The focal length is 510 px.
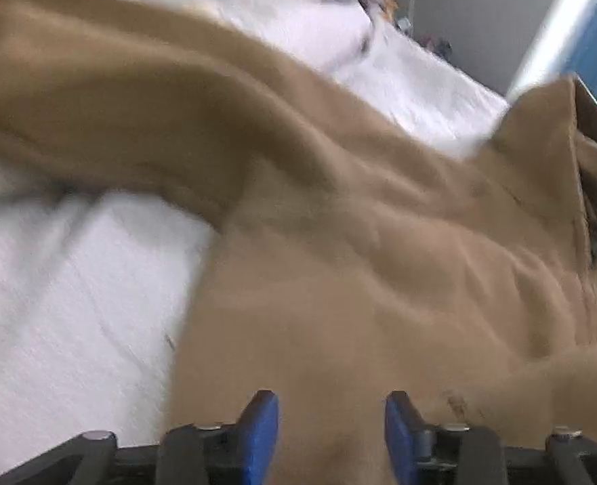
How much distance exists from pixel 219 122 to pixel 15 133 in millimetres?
136

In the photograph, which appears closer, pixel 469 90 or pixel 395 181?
pixel 395 181

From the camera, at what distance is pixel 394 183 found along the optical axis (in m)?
0.415

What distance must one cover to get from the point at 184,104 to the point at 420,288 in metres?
0.208

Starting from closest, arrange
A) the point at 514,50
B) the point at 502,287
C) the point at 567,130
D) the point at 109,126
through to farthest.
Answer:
the point at 109,126
the point at 502,287
the point at 567,130
the point at 514,50

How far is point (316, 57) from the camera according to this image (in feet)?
1.922

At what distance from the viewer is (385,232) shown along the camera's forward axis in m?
0.374

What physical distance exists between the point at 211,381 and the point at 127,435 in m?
0.051

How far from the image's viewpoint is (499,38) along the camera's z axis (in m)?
1.326

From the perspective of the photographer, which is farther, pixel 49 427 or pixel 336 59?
pixel 336 59

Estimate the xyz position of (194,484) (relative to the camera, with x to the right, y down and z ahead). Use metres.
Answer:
(-0.018, 0.040, 0.077)

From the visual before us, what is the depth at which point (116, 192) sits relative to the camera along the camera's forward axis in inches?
13.01

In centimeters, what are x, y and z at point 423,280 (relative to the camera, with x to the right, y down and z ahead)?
(9.1, 2.7, 36.5)

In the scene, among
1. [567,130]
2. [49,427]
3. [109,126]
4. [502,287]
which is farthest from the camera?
[567,130]

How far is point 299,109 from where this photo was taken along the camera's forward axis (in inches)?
15.56

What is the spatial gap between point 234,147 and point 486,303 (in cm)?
22.5

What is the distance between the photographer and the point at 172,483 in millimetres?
77

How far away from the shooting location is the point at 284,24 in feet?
1.738

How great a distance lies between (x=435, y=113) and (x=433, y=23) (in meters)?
0.878

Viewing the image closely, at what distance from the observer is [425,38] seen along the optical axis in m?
1.431

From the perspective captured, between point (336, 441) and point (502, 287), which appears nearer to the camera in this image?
point (336, 441)

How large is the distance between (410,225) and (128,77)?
0.238m

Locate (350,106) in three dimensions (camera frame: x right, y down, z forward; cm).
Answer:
(4.4, -12.1, 43.7)
